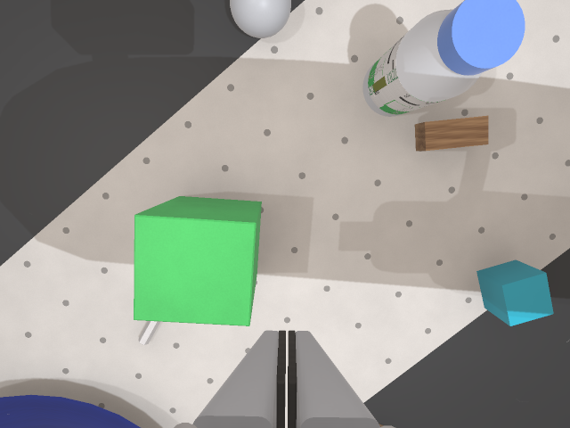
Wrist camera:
From the lens, the ball located at 261,16 is about 22.1 cm away.
In this image, the depth of the box located at 197,261 is roughly 18.7 cm.
The image puts the bottle located at 443,55 at a depth of 15.5 cm.
The camera sees the point at 166,242 at a depth of 18.5 cm.
